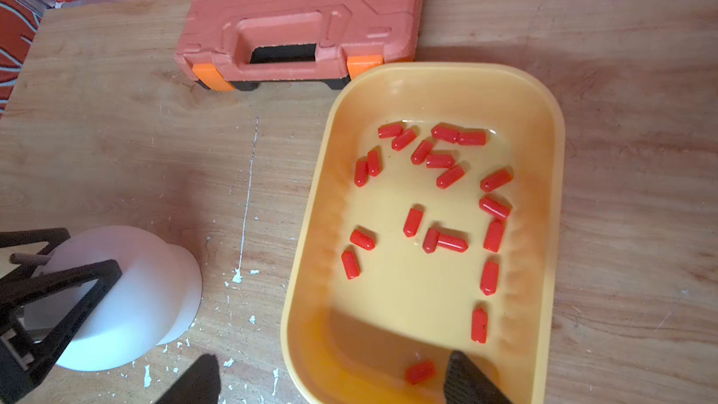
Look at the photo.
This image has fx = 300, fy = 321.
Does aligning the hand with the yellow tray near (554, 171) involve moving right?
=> yes
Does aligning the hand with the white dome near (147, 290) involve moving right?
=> no
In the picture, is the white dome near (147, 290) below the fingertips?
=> no
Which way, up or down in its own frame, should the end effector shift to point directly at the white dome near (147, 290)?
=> down
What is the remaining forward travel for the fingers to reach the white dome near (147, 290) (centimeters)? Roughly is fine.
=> around 13cm
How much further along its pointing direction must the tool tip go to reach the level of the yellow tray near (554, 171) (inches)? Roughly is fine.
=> around 5in
